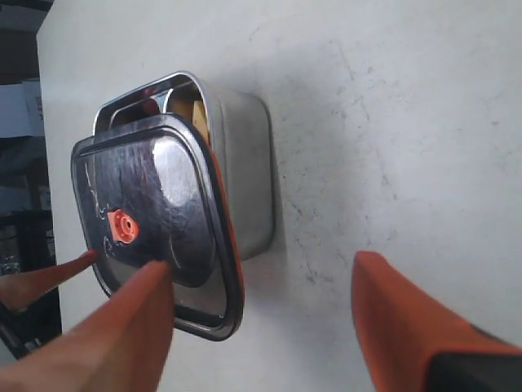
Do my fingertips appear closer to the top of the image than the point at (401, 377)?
Yes
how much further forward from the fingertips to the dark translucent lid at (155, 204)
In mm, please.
Around 141mm
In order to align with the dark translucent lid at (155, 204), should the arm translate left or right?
Left
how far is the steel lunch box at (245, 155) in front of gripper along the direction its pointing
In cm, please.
Around 16.6cm
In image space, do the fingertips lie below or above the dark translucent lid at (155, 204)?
Below
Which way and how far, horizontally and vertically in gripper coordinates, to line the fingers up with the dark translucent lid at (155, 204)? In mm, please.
68mm to the left, then 34mm down
